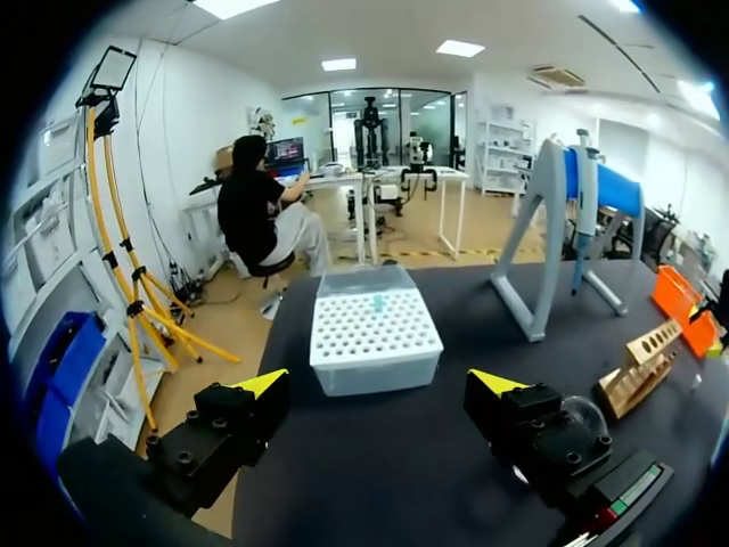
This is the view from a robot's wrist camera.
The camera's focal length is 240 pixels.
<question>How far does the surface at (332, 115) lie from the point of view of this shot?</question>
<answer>The camera is 176.6in from the surface at (332, 115).</answer>
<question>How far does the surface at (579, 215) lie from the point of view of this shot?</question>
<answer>The camera is 8.8in from the surface at (579, 215).</answer>
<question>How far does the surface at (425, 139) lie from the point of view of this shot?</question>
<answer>The camera is 192.6in from the surface at (425, 139).</answer>
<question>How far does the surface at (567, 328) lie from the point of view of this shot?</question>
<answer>The camera is 12.1in from the surface at (567, 328).</answer>
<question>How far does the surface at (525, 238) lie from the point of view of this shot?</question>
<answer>The camera is 95.6in from the surface at (525, 238).</answer>
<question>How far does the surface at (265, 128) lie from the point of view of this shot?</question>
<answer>The camera is 134.6in from the surface at (265, 128).</answer>
